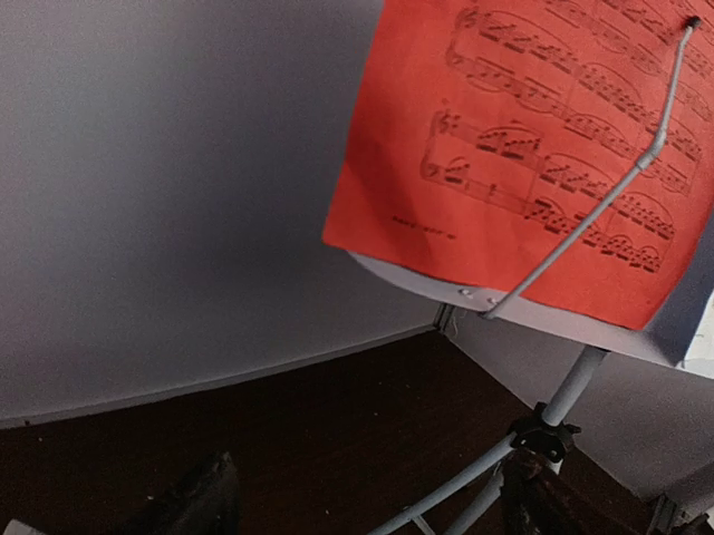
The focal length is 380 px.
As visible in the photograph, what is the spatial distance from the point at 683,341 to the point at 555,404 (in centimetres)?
13.7

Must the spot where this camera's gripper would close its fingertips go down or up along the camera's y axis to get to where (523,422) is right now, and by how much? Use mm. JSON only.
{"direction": "down", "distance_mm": 71}

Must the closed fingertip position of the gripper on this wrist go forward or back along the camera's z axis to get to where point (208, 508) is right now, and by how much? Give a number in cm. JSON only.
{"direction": "back", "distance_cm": 2.1}

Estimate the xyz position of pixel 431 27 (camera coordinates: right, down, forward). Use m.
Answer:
(0.024, -0.093, 0.117)

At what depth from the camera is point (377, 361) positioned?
2.621ft

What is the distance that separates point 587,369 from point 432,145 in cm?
22.7

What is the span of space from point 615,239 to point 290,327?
1.987 feet

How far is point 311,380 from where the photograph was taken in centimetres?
70.2

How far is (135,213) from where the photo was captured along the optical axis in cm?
42.9

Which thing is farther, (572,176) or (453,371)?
(453,371)

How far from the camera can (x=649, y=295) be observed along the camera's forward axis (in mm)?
170

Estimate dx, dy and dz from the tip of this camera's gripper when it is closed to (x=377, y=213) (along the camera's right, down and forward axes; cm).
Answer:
(0.3, -7.7, 4.6)

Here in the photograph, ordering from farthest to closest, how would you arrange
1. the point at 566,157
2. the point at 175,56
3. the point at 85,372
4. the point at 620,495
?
the point at 620,495 → the point at 85,372 → the point at 175,56 → the point at 566,157

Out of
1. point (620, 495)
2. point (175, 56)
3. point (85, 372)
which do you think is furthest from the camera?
point (620, 495)

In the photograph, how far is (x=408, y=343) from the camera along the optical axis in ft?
2.89

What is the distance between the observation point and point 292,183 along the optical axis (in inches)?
21.91

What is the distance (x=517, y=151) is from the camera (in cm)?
13.6

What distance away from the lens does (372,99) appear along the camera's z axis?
12.4 centimetres

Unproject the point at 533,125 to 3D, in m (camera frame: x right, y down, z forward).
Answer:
(0.067, -0.062, 0.133)

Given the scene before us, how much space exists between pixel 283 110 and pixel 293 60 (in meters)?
0.07

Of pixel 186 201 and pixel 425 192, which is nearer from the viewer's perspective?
pixel 425 192

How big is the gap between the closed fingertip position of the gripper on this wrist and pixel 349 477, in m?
0.50

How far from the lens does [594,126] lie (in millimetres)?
133

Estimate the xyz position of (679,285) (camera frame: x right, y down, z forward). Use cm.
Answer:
(18.3, 0.4, 16.6)

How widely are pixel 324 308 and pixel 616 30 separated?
65.6cm

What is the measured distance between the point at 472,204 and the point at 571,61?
78 millimetres

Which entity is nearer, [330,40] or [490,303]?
[490,303]
